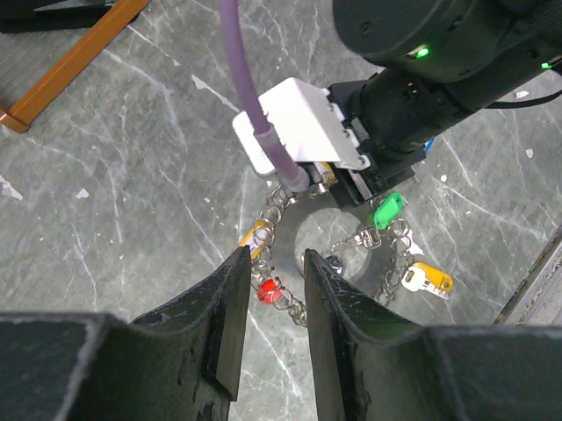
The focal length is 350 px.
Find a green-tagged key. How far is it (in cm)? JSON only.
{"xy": [385, 210], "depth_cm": 36.3}
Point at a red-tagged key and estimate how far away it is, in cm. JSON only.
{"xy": [263, 290], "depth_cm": 36.2}
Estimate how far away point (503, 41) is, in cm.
15.7
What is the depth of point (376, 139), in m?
0.227
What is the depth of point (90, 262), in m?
0.363
